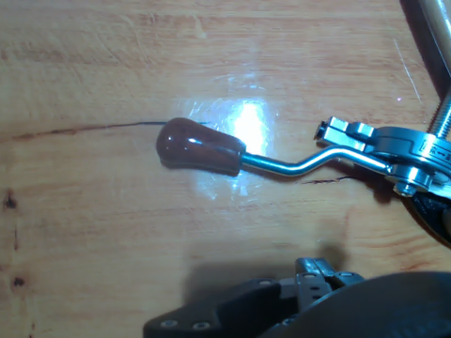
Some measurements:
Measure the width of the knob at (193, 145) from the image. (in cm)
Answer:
Best guess: 3.6 cm.
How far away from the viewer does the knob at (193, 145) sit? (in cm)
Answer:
35.7 cm or so.
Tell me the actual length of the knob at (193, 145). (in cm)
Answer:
7.2 cm or so.
